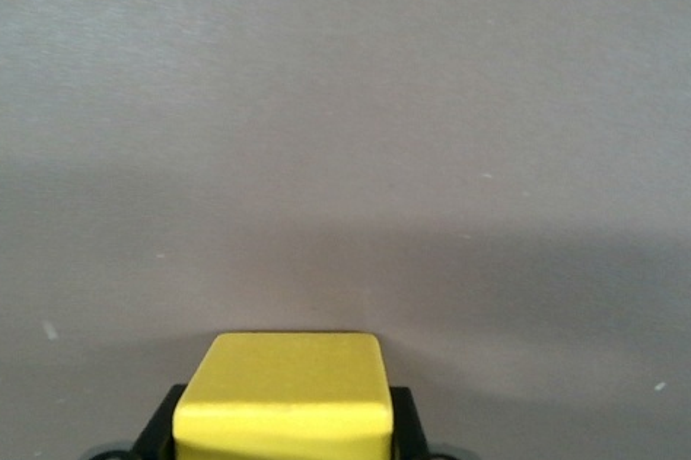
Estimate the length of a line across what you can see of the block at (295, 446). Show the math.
True span ≈ 4.8 cm
Edge pixels: (175, 446), (391, 446)
Apparent span = 391 − 175 = 216 px
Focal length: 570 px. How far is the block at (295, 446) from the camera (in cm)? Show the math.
Distance = focal length × true span ÷ apparent span = 570 × 4.8 ÷ 216 = 12.7 cm
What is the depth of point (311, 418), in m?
0.126
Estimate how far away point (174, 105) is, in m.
0.167
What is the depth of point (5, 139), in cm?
16.9
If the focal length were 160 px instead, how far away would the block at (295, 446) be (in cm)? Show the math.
Distance = focal length × true span ÷ apparent span = 160 × 4.8 ÷ 216 = 3.6 cm
